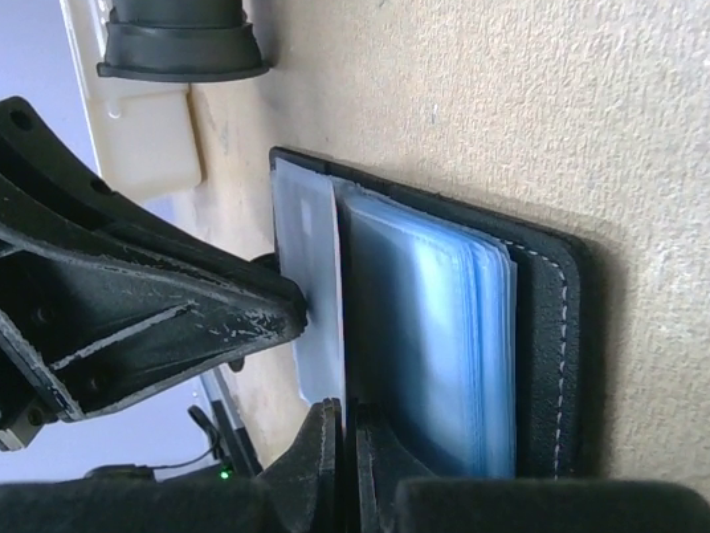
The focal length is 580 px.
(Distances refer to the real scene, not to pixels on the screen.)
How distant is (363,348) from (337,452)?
0.177ft

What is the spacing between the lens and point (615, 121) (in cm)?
7.4

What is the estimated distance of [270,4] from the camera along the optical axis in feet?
0.623

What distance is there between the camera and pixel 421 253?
4.47 inches

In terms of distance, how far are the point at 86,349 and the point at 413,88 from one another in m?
0.133

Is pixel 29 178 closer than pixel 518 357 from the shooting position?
No

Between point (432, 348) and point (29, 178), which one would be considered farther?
point (29, 178)

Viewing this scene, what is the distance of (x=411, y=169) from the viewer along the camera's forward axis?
0.126 m

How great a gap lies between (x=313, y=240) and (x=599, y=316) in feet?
0.340

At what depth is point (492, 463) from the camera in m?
0.101

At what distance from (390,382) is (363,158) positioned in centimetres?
5.7

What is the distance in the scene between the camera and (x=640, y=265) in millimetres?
74

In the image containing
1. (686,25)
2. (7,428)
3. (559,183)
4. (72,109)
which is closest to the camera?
(686,25)

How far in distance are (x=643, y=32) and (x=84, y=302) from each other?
172mm

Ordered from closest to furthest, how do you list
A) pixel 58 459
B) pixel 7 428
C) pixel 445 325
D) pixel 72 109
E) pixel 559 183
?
pixel 559 183 < pixel 445 325 < pixel 7 428 < pixel 72 109 < pixel 58 459

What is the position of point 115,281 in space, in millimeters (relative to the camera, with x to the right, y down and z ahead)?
(-75, 5, 180)

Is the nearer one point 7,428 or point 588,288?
point 588,288

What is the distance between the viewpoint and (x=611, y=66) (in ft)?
0.239

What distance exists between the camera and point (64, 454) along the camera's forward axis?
2.417 feet

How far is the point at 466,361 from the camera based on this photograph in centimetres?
10.2

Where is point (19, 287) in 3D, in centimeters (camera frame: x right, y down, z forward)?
(-10.5, 0.6, 17.8)

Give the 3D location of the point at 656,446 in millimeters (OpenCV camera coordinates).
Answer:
(41, 25, 77)

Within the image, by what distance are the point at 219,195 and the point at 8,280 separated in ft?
0.601
